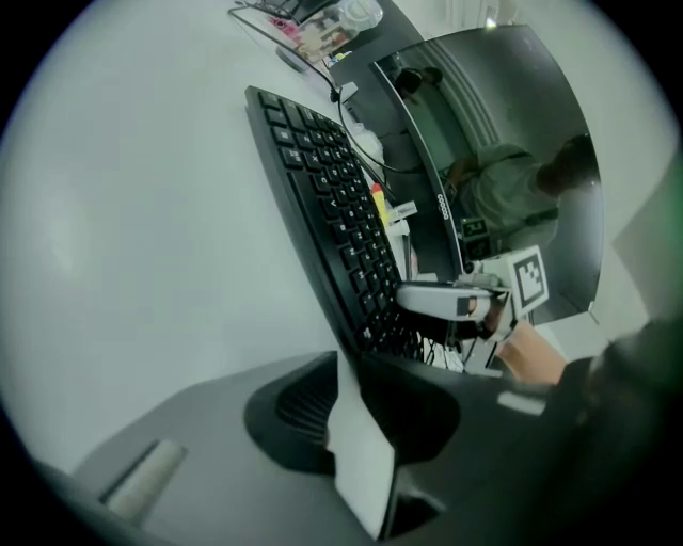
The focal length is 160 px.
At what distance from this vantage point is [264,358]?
0.222 ft

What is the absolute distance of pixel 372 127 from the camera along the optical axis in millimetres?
297

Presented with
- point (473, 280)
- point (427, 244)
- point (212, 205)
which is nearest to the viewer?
point (212, 205)

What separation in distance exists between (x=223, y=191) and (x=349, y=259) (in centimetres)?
8.8

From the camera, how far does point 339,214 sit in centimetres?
11.8

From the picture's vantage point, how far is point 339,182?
126 millimetres

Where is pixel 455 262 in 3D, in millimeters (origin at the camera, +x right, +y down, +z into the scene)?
(210, -19, 272)

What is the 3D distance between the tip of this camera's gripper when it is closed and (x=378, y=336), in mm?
27

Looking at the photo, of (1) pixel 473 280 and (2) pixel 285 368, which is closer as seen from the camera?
(2) pixel 285 368

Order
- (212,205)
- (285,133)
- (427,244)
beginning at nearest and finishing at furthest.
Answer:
(212,205) < (285,133) < (427,244)

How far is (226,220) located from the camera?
2.64 inches

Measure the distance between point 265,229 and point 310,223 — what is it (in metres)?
0.026

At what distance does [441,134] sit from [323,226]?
287.2 centimetres

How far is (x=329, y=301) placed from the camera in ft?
0.336

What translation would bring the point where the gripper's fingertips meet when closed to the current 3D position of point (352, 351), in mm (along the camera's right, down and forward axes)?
(-2, 6, 4)

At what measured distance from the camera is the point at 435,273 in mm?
378

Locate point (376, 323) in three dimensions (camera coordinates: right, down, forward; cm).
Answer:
(2.6, 4.2, 12.7)

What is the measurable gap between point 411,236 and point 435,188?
0.159 metres

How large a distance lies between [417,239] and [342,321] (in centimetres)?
34.2

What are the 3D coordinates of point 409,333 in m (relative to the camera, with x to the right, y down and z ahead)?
(0.076, 0.072, 0.176)

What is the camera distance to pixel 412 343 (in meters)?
0.178

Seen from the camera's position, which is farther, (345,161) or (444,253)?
(444,253)

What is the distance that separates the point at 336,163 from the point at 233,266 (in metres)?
0.123

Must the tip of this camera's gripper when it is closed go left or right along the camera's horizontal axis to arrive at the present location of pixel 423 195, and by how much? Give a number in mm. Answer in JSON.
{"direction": "right", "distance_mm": 146}

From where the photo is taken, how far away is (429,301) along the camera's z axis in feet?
0.482

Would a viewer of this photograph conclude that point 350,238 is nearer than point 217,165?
No

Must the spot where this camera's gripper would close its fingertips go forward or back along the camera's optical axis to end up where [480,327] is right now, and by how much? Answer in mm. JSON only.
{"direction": "forward", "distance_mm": 40}
